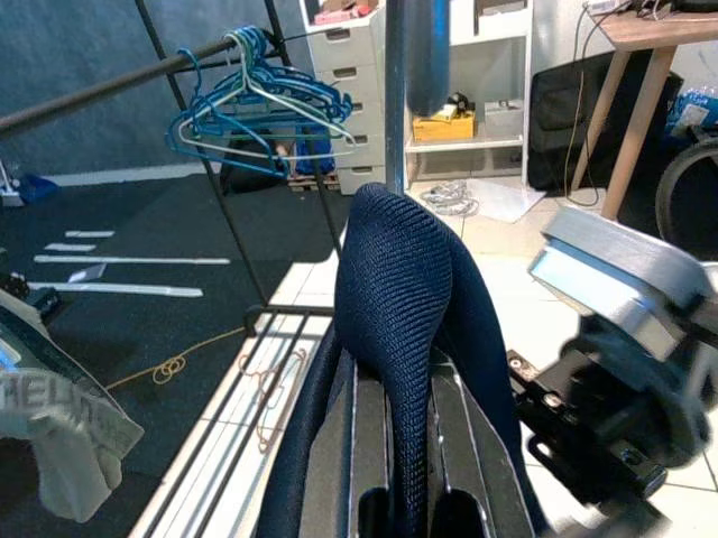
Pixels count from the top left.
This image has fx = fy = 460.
Who's farther from the camera here, the surface at (25,414) or the surface at (469,342)?
A) the surface at (469,342)
B) the surface at (25,414)
Answer: B
how far between the surface at (469,342) and the surface at (422,411)
A) 0.8 in
B) 1.3 in
Answer: B
Please tell me whether the surface at (215,408) or the surface at (82,457) is farther from the camera.
A) the surface at (215,408)
B) the surface at (82,457)
Answer: A
how much behind the surface at (422,411) is the surface at (272,118)
A) 15.7 in
B) 11.2 in
C) 21.9 in
D) 30.7 in
Answer: D
I want to know how far the surface at (426,390) is from the camera.
A) 5.9 in
B) 3.0 in
Answer: B
distance the surface at (272,118) and the surface at (215,408)
A) 30.6 in
B) 45.0 in
Answer: A
